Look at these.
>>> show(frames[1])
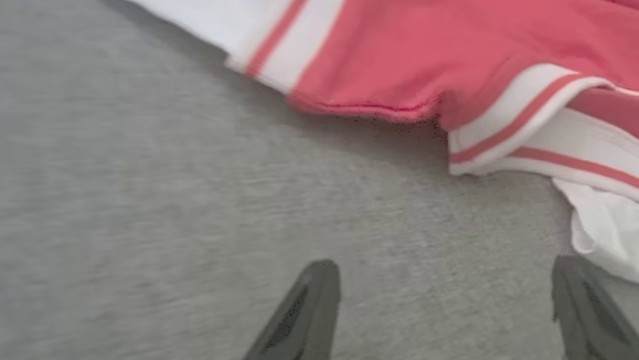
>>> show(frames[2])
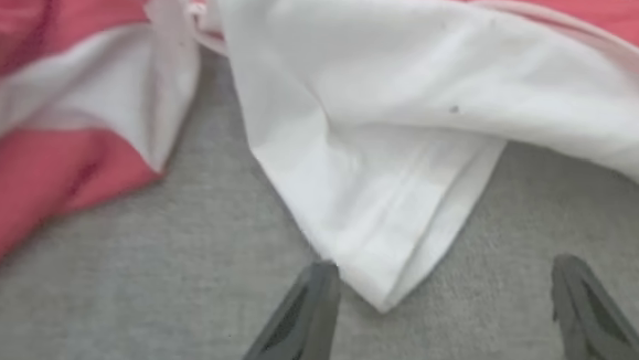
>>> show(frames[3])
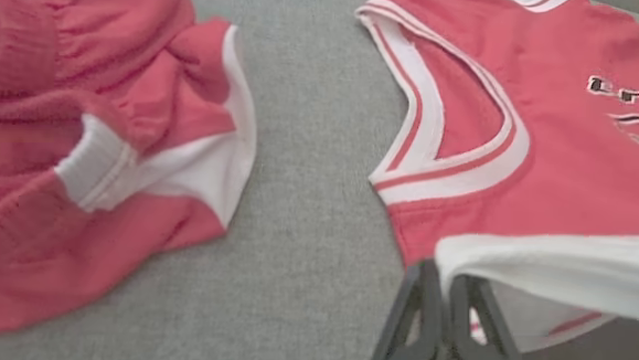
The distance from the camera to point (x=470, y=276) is 10 centimeters.
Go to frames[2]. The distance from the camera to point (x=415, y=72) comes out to 14 centimeters.
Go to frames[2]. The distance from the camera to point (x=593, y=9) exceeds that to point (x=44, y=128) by 4 centimeters.
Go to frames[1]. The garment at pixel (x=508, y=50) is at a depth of 16 centimeters.
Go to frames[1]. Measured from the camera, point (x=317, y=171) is 14 centimeters away.
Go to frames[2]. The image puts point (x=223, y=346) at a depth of 12 centimeters.
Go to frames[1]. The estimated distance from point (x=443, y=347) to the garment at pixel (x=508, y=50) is 9 centimeters.
